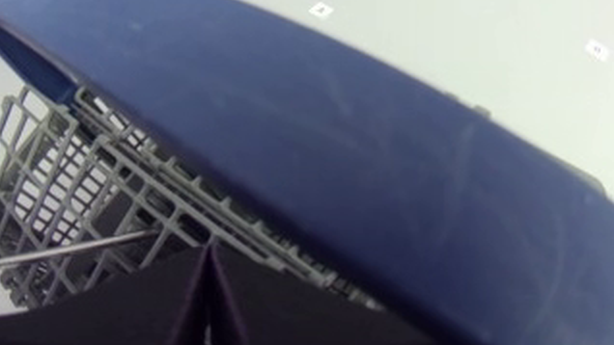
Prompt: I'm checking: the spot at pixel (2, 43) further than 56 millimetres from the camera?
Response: yes

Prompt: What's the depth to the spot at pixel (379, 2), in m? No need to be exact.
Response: approx. 0.34 metres

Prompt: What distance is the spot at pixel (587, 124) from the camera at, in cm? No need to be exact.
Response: approx. 25 centimetres

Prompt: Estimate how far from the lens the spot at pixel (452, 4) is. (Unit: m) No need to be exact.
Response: approx. 0.33 metres

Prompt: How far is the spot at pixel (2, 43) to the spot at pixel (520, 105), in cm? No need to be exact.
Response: approx. 30 centimetres

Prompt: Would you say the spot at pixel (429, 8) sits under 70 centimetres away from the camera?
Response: yes

